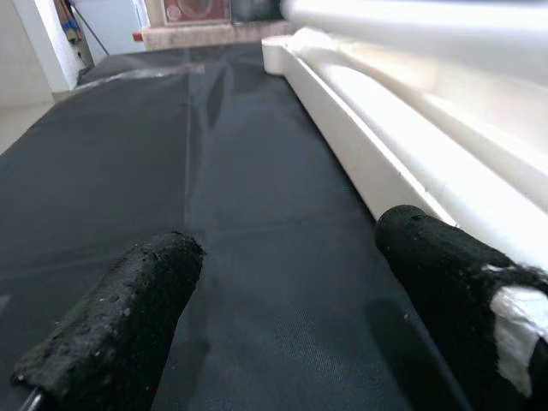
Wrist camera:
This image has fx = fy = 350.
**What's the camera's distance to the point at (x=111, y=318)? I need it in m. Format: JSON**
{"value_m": 0.061}

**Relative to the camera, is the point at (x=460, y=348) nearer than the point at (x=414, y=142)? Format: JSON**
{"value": true}

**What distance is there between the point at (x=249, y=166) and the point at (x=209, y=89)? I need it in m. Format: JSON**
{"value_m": 0.178}

